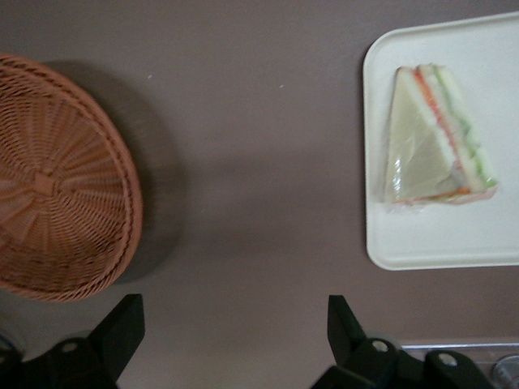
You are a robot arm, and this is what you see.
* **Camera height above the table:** 0.366 metres
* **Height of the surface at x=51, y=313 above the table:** 0.000 metres
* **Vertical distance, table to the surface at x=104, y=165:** 0.016 metres
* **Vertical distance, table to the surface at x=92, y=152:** 0.016 metres
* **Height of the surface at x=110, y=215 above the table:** 0.015 metres
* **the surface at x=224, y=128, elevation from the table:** 0.000 metres
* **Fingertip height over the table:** 0.228 metres
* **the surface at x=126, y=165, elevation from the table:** 0.057 metres
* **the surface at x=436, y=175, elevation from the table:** 0.030 metres
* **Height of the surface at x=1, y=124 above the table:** 0.015 metres
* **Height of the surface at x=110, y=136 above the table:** 0.057 metres
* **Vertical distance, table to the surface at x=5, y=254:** 0.027 metres
